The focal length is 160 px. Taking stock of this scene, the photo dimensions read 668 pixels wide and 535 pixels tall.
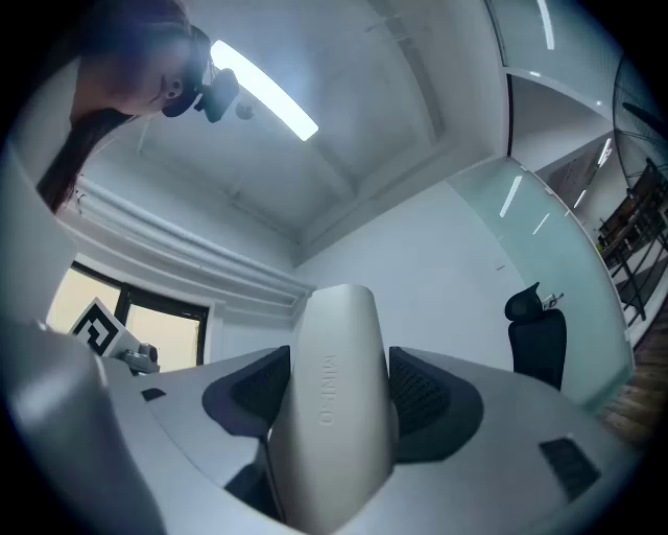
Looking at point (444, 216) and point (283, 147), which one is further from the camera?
point (283, 147)

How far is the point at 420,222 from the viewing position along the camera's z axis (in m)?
1.637

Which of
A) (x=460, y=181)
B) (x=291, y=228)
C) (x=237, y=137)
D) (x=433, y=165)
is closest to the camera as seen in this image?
(x=460, y=181)

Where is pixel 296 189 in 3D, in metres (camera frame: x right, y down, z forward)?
(-0.663, -1.379, 2.500)

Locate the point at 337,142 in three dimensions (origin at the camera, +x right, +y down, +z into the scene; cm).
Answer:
(3.0, -195.9, 204.8)

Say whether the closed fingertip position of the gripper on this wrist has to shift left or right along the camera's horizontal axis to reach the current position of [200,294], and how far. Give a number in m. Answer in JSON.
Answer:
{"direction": "left", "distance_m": 1.532}

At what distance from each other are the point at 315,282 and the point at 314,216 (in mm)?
1480

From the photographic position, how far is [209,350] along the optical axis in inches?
50.52

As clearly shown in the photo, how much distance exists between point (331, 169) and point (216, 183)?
185.8 centimetres

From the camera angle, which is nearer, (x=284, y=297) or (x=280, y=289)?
(x=280, y=289)

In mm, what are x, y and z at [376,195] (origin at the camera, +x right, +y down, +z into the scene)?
(683, -1251, 2481)

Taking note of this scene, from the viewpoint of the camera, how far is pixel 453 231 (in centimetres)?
137.1

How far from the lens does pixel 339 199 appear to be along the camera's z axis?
9.260 feet

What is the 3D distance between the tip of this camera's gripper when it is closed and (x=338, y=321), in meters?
0.019

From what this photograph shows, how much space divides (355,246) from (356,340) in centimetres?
204.2

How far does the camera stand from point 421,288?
55.15 inches

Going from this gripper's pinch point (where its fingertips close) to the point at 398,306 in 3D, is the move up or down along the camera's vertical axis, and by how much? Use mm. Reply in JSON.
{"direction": "down", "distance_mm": 306}

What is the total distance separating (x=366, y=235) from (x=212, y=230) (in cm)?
211.5

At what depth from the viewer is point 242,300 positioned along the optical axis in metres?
1.912

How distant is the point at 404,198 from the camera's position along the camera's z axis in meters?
2.172

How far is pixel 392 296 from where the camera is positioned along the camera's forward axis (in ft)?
5.071

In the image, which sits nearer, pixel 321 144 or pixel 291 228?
pixel 321 144

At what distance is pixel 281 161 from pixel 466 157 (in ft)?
9.282

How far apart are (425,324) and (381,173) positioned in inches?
97.94

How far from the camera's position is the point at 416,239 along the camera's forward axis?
159.1 cm

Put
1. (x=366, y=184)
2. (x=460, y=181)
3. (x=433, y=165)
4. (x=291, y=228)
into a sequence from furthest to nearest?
(x=291, y=228)
(x=366, y=184)
(x=433, y=165)
(x=460, y=181)

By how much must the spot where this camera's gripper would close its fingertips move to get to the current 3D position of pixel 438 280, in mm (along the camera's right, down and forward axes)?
(969, 44, 1217)
